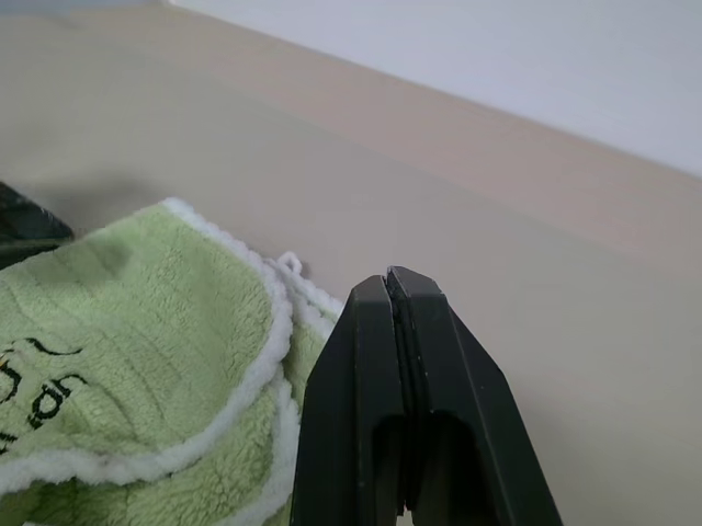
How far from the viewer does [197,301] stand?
0.611 ft

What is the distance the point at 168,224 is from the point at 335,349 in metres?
0.172

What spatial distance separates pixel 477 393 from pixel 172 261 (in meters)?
0.174

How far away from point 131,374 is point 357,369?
0.126 metres

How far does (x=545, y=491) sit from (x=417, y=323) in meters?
0.028

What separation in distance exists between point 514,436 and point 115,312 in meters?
0.176

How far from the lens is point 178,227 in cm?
21.3

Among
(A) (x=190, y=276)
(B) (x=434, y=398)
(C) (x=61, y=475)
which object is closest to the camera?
(B) (x=434, y=398)

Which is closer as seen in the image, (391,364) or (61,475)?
(391,364)

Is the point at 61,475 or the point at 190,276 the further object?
the point at 190,276

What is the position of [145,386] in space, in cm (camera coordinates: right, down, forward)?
(-7.1, 4.4, 15.2)

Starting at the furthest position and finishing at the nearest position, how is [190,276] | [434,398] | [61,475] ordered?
1. [190,276]
2. [61,475]
3. [434,398]

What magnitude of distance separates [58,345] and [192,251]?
0.215 feet

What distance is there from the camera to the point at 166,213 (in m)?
0.219

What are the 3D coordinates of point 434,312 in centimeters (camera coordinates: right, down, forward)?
(1.5, 0.8, 7.2)

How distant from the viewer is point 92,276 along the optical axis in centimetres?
19.6

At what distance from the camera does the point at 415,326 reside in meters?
0.069

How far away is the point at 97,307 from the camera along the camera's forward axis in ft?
0.611

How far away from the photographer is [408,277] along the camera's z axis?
0.287ft

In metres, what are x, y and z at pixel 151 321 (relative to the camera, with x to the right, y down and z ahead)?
(-0.081, 0.025, 0.181)

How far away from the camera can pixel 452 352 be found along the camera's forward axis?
6.5 cm

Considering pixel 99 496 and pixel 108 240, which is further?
pixel 108 240

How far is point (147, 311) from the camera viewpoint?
185 mm
